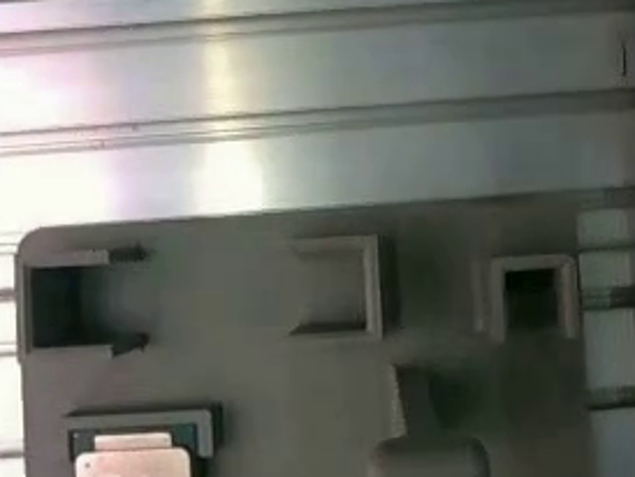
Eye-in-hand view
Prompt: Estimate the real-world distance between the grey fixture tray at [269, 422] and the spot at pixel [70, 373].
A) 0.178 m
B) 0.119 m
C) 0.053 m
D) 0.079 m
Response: D

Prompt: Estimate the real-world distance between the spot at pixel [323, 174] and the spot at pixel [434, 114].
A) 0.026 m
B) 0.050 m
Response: B

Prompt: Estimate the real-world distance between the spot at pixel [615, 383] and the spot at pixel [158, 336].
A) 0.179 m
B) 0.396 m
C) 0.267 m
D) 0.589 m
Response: A

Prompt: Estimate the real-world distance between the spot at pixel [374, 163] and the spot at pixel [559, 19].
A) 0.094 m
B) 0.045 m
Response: A

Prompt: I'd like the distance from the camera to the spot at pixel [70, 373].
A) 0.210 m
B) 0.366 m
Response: B

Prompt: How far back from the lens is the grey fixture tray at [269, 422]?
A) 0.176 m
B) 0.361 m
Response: B

